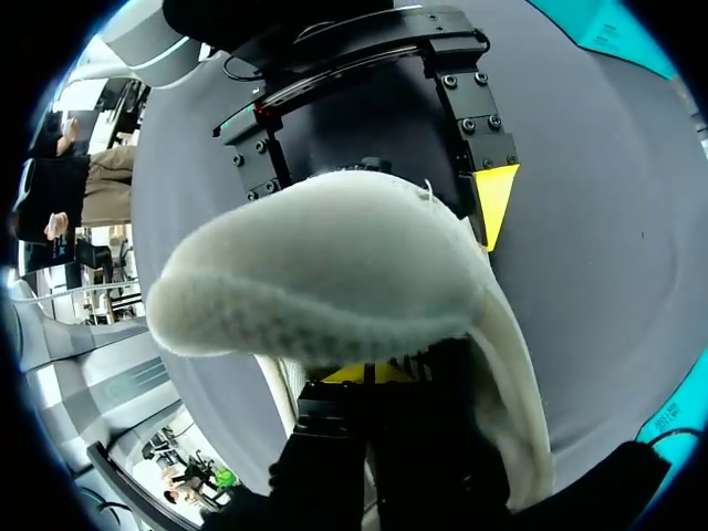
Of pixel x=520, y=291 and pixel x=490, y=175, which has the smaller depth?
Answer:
Pretty sure it's pixel x=490, y=175.
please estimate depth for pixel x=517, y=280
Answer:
I'd say 0.112 m.
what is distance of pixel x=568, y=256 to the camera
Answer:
I'd say 0.100 m.
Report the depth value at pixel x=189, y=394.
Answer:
That's 0.233 m.
